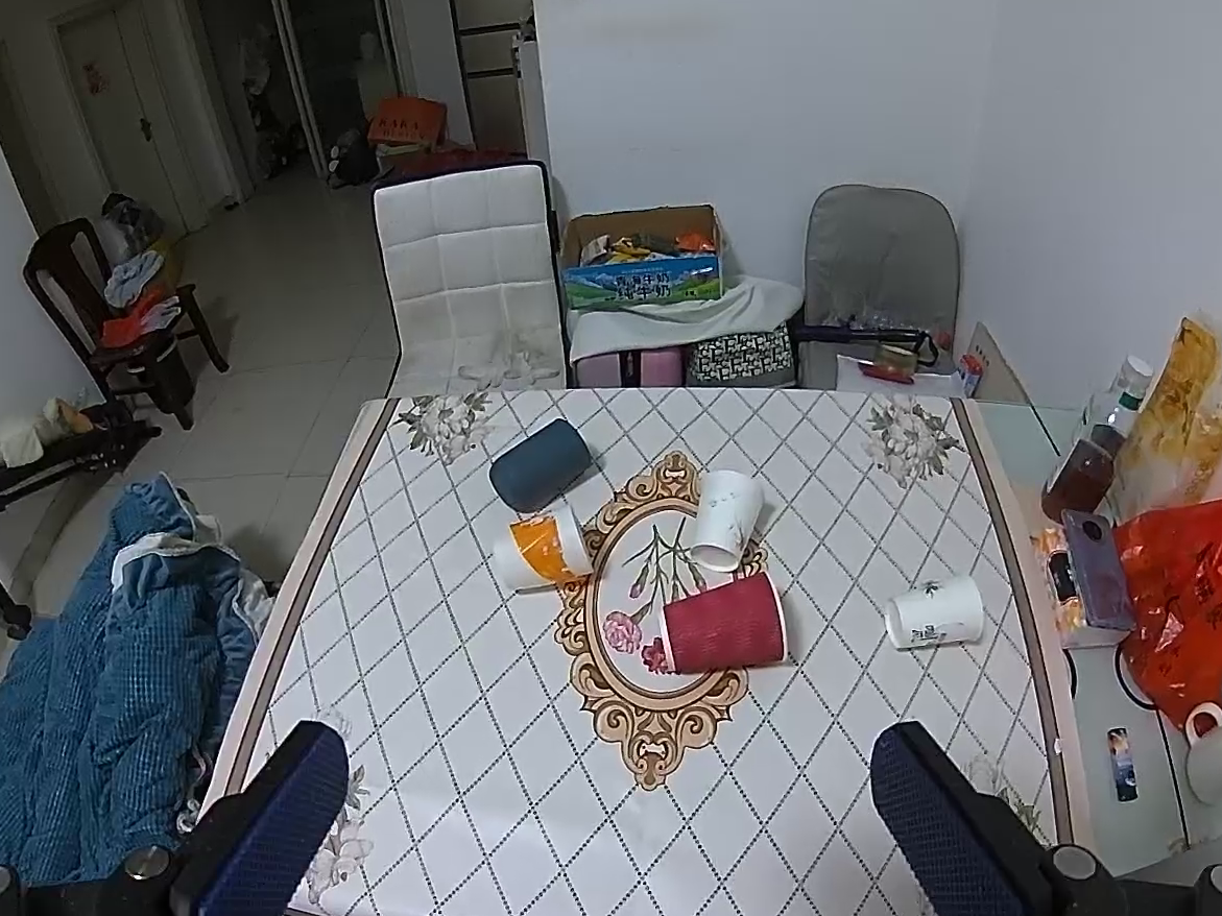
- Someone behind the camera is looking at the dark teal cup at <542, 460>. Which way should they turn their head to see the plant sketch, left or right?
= right
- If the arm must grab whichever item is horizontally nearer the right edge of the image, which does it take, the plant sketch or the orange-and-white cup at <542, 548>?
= the plant sketch
